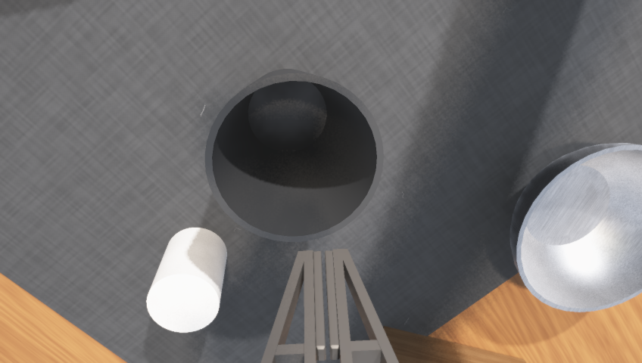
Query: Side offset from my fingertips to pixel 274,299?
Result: left 1.2 in
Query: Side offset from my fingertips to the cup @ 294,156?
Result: left 0.5 in
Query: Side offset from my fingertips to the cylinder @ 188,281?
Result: left 2.8 in
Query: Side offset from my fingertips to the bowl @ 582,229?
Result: right 7.6 in
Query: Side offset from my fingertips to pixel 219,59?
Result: left 2.1 in
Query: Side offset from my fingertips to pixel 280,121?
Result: left 0.8 in
